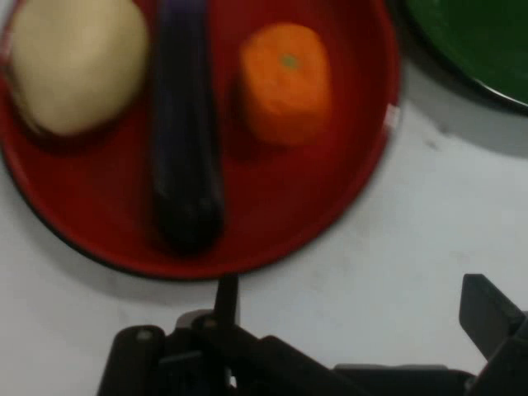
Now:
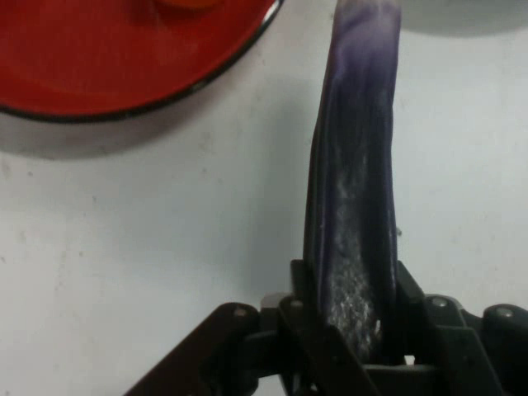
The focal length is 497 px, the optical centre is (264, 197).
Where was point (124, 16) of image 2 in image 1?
[231, 157]
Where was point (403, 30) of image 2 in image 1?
[507, 160]
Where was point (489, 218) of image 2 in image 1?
out of view
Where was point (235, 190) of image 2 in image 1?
[352, 329]
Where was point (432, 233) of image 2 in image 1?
out of view
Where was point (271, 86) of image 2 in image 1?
[379, 220]
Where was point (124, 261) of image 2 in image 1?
out of view
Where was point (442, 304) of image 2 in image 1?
on the gripper
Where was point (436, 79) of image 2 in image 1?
out of view
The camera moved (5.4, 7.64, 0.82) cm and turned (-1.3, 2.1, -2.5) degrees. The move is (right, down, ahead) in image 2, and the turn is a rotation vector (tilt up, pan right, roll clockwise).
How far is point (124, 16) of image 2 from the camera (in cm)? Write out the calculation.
Match in image 1: (231, 157)
Lens distortion: small
With the camera's turn undone = (231, 157) rotated by (1.3, -2.1, 2.5) degrees = (215, 144)
Shift in y = 144 - 16 = 128 px
Pixels from centre = 144 - 197 = -53 px
Depth = (focal length * move down - pixels from centre * move ahead) / shift = (497 * 7.64 - (-53) * 0.82) / 128 = (3797.08 - (-43.46)) / 128 = 3840.54 / 128 = 30.0 cm
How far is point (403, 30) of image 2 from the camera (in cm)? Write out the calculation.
Match in image 1: (507, 160)
Lens distortion: small
With the camera's turn undone = (507, 160) rotated by (1.3, -2.1, 2.5) degrees = (487, 159)
Shift in y = 159 - 30 = 129 px
Pixels from centre = 159 - 197 = -38 px
Depth = (focal length * move down - pixels from centre * move ahead) / shift = (497 * 7.64 - (-38) * 0.82) / 129 = (3797.08 - (-31.16)) / 129 = 3828.24 / 129 = 29.7 cm
